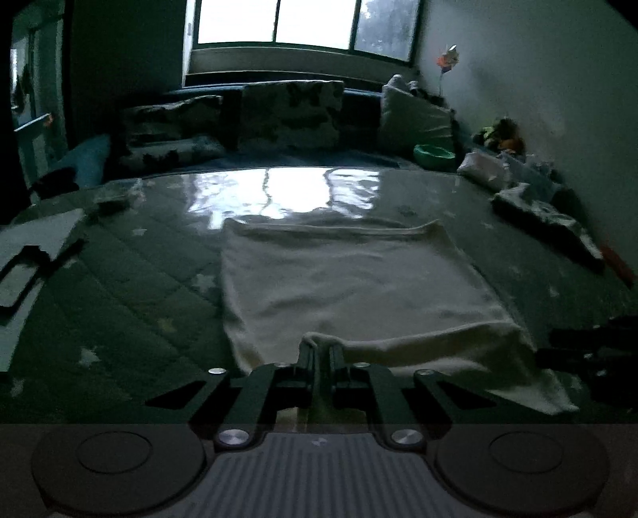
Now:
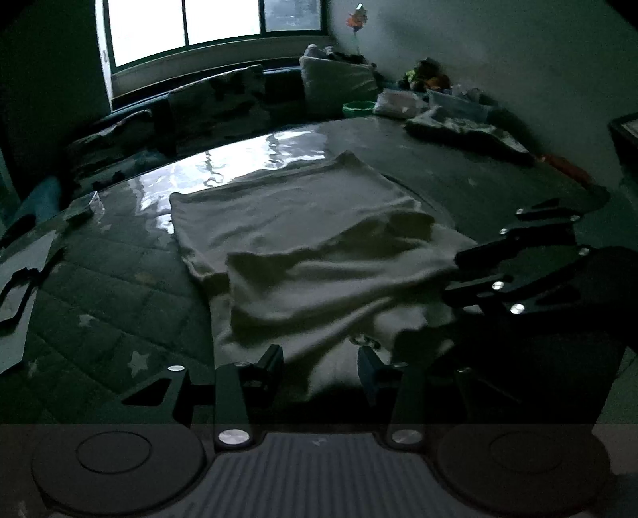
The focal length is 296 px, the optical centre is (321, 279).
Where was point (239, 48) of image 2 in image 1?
[324, 58]
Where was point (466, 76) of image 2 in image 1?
[539, 145]
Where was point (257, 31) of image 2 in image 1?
[346, 46]
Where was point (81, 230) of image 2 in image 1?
[108, 223]
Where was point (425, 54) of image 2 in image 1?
[505, 112]
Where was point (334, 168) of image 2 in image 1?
[419, 239]
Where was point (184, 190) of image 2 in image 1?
[239, 212]
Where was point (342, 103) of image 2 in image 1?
[415, 143]
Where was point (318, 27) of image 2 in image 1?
[405, 57]
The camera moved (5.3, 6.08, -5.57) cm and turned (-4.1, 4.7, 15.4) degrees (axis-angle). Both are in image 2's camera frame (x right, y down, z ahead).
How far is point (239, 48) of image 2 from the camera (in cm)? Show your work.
In image 1: (324, 58)
Lens distortion: too large to triangulate
Depth ≈ 186.0 cm
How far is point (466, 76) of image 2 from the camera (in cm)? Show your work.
In image 1: (539, 145)
Lens distortion: too large to triangulate
Depth ≈ 140.3 cm
